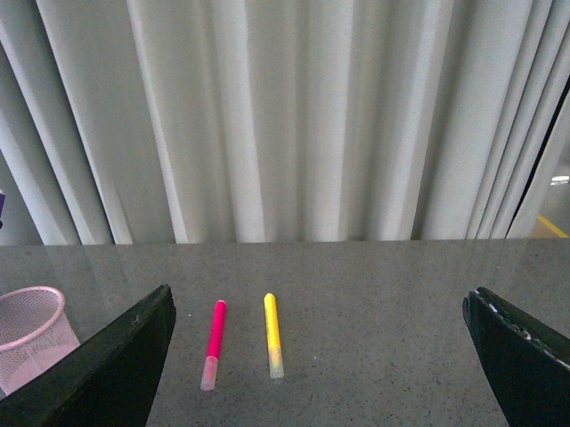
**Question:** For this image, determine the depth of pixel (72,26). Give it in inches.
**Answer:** 18.9

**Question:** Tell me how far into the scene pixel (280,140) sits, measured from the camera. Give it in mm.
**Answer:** 611

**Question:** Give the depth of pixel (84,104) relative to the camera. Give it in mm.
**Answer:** 524

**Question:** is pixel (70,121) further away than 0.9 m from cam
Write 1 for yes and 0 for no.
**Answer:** 0

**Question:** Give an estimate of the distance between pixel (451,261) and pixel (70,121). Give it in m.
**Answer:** 0.664

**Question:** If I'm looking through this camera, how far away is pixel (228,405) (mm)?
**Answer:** 380

